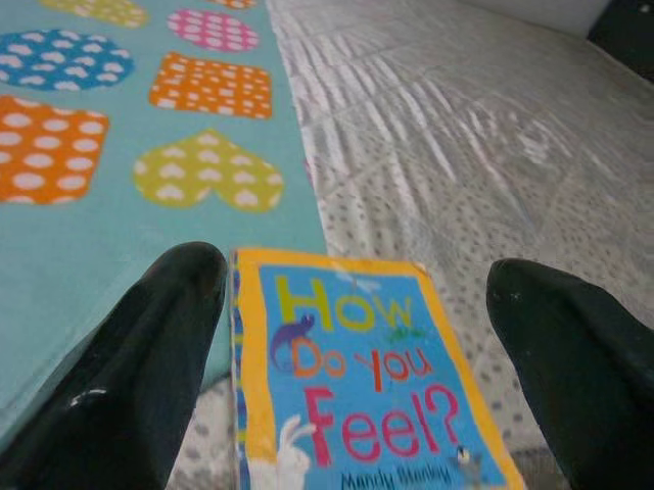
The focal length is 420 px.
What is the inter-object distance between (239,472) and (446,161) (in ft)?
1.39

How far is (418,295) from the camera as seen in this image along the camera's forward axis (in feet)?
1.07

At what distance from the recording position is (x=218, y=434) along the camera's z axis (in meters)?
0.21

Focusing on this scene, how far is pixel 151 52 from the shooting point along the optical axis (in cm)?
49.5

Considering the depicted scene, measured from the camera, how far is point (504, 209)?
47.3cm

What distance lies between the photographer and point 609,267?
1.485ft

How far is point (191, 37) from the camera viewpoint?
55.5 cm

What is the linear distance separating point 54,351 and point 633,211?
0.68 metres

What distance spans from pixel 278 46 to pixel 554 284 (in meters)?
0.63

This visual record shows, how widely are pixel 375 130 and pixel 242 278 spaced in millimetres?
312

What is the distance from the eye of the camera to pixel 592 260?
452 mm

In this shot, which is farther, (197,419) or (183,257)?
(197,419)

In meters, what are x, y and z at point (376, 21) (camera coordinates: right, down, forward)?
(0.091, -0.465, 0.859)

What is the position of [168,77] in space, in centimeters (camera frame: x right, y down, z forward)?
(-18.6, -19.0, 46.7)

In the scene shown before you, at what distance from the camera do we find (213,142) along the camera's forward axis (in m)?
0.40

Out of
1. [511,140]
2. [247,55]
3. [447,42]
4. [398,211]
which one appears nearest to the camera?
[398,211]

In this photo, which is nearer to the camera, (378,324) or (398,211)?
(378,324)

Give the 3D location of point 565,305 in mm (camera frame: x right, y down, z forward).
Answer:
(41, 11, 73)

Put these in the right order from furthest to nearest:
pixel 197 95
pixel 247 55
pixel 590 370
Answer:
pixel 247 55
pixel 197 95
pixel 590 370

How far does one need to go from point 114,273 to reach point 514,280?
0.25 m

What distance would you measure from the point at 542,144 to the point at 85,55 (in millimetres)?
634

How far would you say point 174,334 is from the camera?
0.07 meters

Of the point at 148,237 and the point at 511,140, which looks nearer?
the point at 148,237
